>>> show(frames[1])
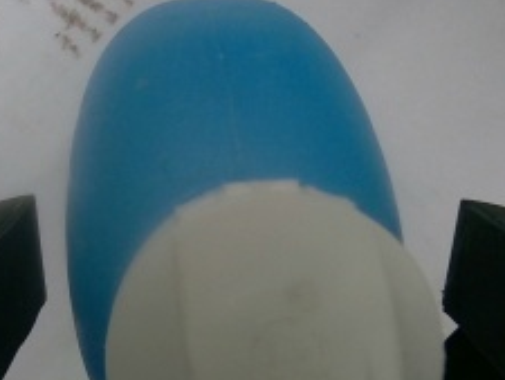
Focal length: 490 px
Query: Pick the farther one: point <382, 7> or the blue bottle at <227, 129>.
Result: point <382, 7>
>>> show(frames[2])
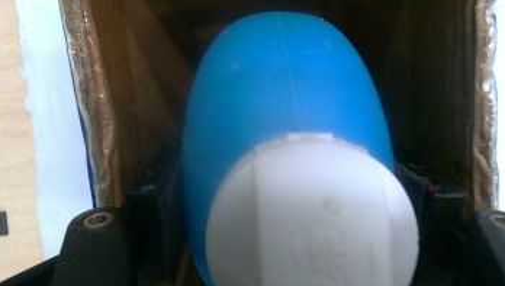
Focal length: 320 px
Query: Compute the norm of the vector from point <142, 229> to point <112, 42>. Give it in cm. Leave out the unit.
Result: 5.2
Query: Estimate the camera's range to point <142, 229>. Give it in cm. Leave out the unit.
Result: 7.0
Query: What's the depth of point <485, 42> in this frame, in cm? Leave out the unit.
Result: 7.3
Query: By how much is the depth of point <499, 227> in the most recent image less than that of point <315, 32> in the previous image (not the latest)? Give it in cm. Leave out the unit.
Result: 16.8
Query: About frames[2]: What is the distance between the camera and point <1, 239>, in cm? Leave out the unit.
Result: 27.2
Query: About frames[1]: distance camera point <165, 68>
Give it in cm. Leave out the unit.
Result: 7.1
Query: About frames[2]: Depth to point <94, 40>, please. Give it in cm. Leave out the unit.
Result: 7.6
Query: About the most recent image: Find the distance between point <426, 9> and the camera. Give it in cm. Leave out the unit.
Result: 9.3
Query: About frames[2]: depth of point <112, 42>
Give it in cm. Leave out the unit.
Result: 8.6
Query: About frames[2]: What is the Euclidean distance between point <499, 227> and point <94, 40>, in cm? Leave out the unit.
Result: 9.8
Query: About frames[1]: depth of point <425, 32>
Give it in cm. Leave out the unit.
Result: 24.6
